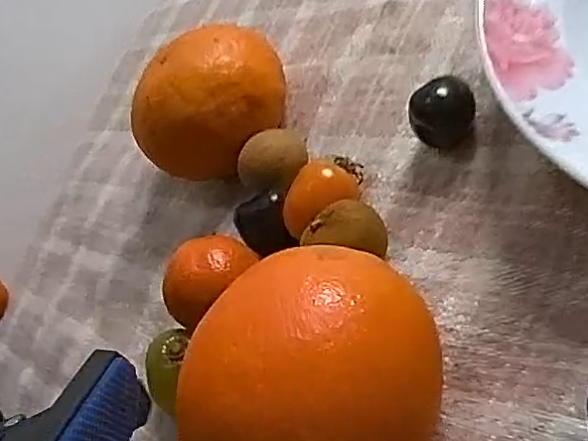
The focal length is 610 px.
Which direction, left or right, would the dark cherry-like fruit located at (438, 107) need to go to end up on the other side of the large orange located at (311, 372) as seen by the camera?
left
From the camera's viewpoint, would 'go left of the smaller orange located at (206, 264)' be a good hint for finding the large orange located at (311, 372)?
no
Suppose a pointer is wrongly resting on the smaller orange located at (206, 264) instead of the dark cherry-like fruit located at (438, 107). To fix it, should it slide left or right in the picture?
right
Would a student be correct in claiming the camera is closer to the large orange located at (311, 372) than to the dark cherry-like fruit located at (438, 107)?
yes
